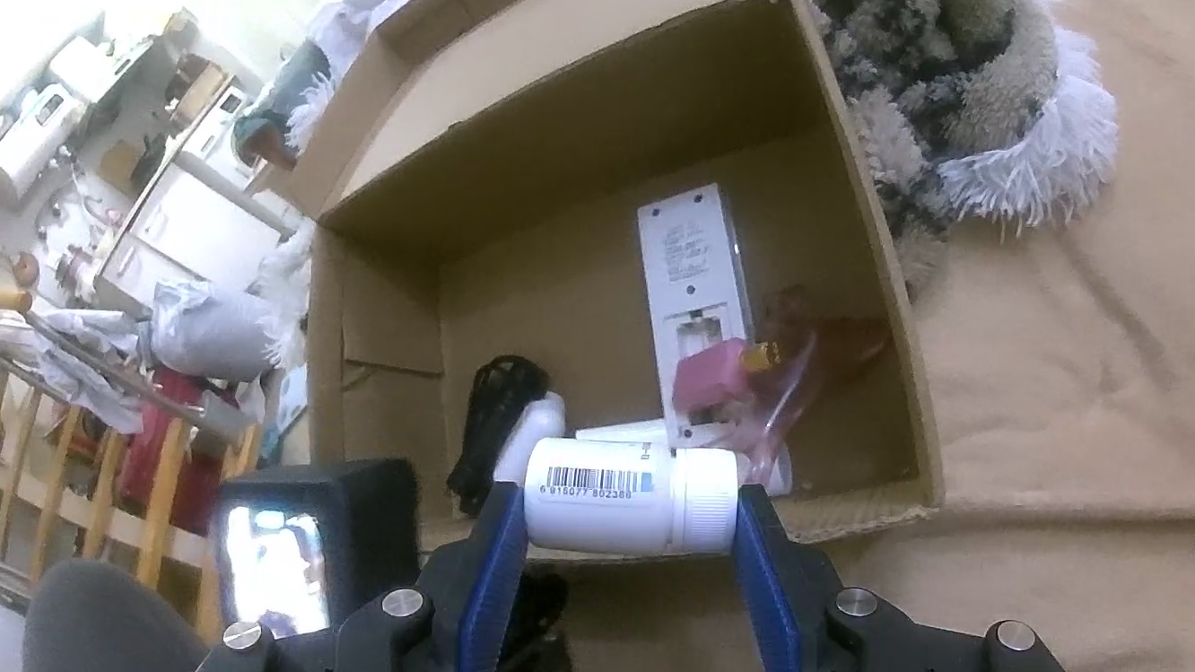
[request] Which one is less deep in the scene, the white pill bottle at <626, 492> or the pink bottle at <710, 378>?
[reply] the white pill bottle
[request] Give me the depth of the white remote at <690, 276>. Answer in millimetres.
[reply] approx. 250 millimetres
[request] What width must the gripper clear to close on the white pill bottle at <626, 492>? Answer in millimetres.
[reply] approx. 24 millimetres
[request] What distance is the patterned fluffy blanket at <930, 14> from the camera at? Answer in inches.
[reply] approx. 8.9 inches
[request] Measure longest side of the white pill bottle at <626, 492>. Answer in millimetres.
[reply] approx. 45 millimetres
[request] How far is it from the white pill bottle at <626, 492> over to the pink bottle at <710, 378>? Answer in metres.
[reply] approx. 0.112 metres
